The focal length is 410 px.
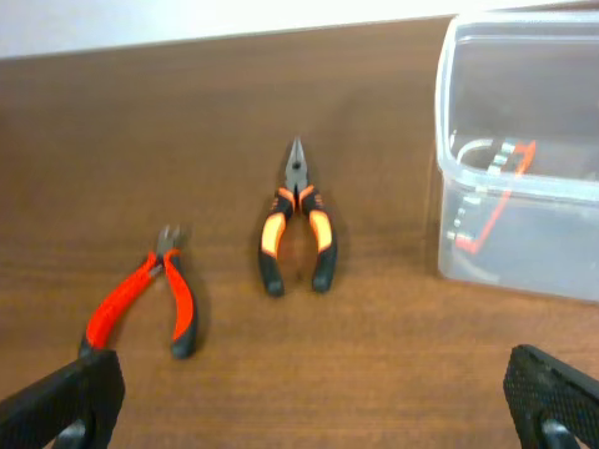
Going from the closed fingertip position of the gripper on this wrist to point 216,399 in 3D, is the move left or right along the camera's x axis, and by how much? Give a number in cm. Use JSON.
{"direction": "left", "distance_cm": 4.9}

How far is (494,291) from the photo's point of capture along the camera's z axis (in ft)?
0.810

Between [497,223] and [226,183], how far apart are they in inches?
8.92

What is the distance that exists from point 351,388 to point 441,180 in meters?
0.182

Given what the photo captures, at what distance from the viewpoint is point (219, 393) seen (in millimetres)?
229

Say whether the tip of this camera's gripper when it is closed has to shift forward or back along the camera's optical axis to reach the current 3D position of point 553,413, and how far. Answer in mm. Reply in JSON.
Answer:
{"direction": "back", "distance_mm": 20}

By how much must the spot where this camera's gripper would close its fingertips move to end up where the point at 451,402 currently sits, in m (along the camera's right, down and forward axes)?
(0.076, 0.059, 0.112)

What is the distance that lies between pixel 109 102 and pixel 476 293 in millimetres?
451

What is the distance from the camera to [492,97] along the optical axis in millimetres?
325

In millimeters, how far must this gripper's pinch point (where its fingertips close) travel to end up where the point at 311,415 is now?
136

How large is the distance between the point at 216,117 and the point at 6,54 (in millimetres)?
439

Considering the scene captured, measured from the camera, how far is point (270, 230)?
0.934 ft

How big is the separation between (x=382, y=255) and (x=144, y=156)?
0.837ft

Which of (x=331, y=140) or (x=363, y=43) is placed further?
(x=363, y=43)

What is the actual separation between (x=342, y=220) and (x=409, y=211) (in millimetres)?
51

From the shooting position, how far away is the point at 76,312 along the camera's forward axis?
28.1 cm

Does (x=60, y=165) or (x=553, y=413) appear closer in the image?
(x=553, y=413)

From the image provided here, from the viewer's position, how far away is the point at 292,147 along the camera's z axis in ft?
1.159

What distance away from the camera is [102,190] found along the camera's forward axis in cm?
37.1

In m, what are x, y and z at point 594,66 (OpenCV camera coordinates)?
(0.219, -0.117, 0.288)

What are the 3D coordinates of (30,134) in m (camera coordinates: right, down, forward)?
(-0.298, -0.100, 0.459)

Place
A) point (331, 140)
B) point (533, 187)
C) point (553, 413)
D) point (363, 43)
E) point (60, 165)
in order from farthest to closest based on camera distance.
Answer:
point (363, 43), point (60, 165), point (331, 140), point (533, 187), point (553, 413)

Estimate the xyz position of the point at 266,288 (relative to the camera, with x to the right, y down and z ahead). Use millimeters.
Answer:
(-21, 41, 262)

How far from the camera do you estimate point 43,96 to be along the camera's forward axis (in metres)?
0.523

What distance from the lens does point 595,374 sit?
205 mm

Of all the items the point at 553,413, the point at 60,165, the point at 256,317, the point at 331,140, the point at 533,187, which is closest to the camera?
the point at 553,413
